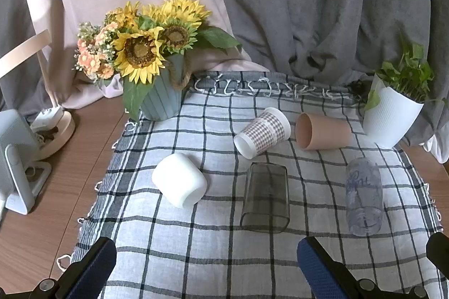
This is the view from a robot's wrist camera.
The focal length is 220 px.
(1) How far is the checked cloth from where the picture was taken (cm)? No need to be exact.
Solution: I'd estimate 26 centimeters.
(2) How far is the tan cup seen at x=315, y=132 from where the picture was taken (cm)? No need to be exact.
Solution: I'd estimate 36 centimeters.
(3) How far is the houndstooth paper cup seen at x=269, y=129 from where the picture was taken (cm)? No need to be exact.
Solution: I'd estimate 37 centimeters.
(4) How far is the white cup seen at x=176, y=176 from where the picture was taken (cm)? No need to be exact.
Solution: I'd estimate 31 centimeters.
